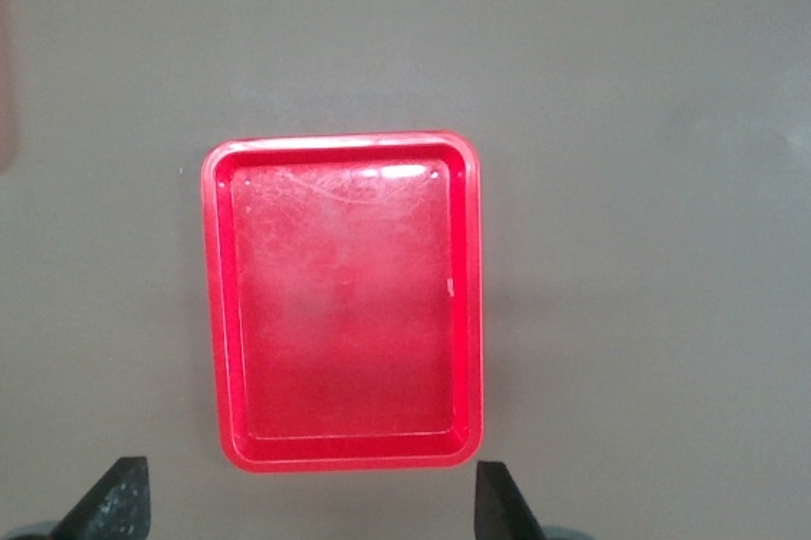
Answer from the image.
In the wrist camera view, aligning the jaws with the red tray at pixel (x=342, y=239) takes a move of 3 mm to the right and 45 mm up.
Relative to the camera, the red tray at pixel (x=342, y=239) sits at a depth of 564 mm.
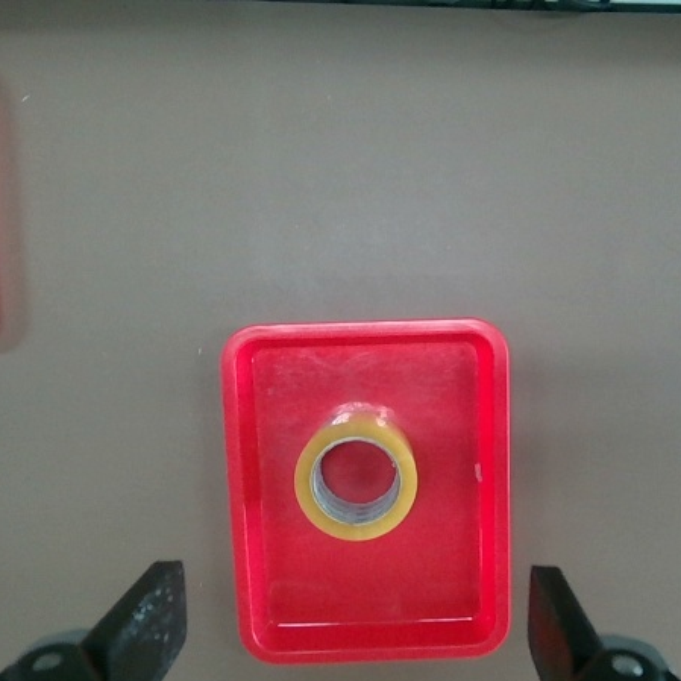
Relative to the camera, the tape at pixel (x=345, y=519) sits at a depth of 547 mm.
